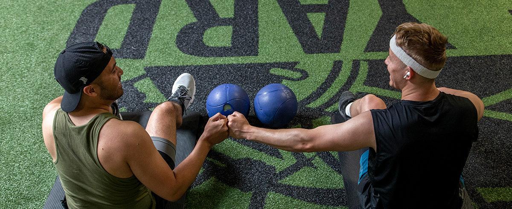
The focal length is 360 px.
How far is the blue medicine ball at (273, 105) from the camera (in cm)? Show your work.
Edge pixels: (275, 83), (275, 128)
Real size ≈ 30.8 cm
Apparent size = 128 - 83 = 45 px
Depth = focal length * real size / apparent size = 360 * 30.8 / 45 = 246.4 cm
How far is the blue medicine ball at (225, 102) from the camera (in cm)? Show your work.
Edge pixels: (205, 103), (250, 103)
Real size ≈ 30.6 cm
Apparent size = 250 - 205 = 45 px
Depth = focal length * real size / apparent size = 360 * 30.6 / 45 = 244.8 cm
